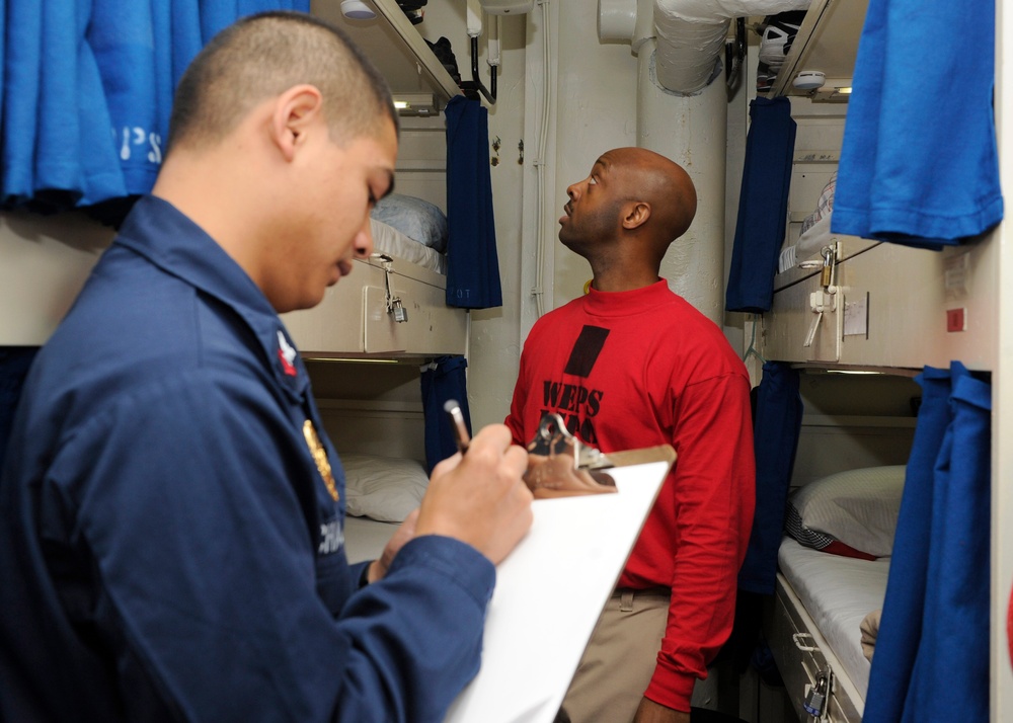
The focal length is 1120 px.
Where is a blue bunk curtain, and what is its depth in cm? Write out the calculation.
Position in the image: (771, 471)
Edges: (759, 592), (783, 364)
Span in the image = √((783 − 759)² + (592 − 364)²) = 229 px
True span ≈ 47.7 cm
Distance = focal length × true span ÷ span in the image = 1120 × 47.7 ÷ 229 = 233.3 cm
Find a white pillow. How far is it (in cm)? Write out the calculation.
Position in the image: (854, 507)
Edges: (789, 506), (900, 507)
Span in the image = √((900 − 789)² + (507 − 506)²) = 111 px
True span ≈ 22.0 cm
Distance = focal length × true span ÷ span in the image = 1120 × 22.0 ÷ 111 = 222.0 cm
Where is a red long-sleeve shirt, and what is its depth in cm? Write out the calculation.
Position in the image: (651, 405)
Edges: (609, 293), (688, 709)
Span in the image = √((688 − 609)² + (709 − 293)²) = 423 px
True span ≈ 64.8 cm
Distance = focal length × true span ÷ span in the image = 1120 × 64.8 ÷ 423 = 171.6 cm
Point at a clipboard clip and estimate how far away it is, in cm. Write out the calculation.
Position in the image: (565, 445)
Edges: (537, 430), (614, 466)
Span in the image = √((614 − 537)² + (466 − 430)²) = 85 px
True span ≈ 8.4 cm
Distance = focal length × true span ÷ span in the image = 1120 × 8.4 ÷ 85 = 110.7 cm
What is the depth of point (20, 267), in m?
1.12
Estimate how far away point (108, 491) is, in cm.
87.3
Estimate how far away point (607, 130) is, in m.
2.72
